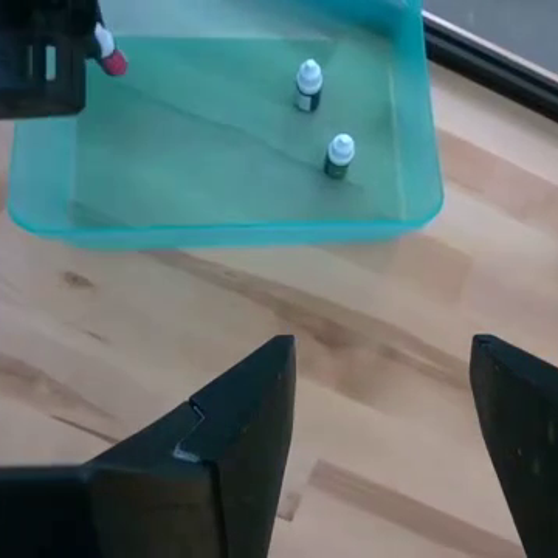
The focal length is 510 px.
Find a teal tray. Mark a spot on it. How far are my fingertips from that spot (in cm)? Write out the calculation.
Where the fingertips would meet: pixel (395, 362), depth ≈ 10.9 cm
Teal tray: pixel (179, 168), depth ≈ 36.5 cm
Forward = object depth - fingertip depth = 36.5 - 10.9 = 25.6 cm
Right of the fingertips ≈ -13.2 cm
Down from the fingertips ≈ -9.6 cm
Straight-line distance = √(forward² + right² + down²) = √(25.6² + (-13.2)² + (-9.6)²) = 30.4 cm
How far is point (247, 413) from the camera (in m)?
0.070
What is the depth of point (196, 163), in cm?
36.8
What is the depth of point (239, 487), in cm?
6.5
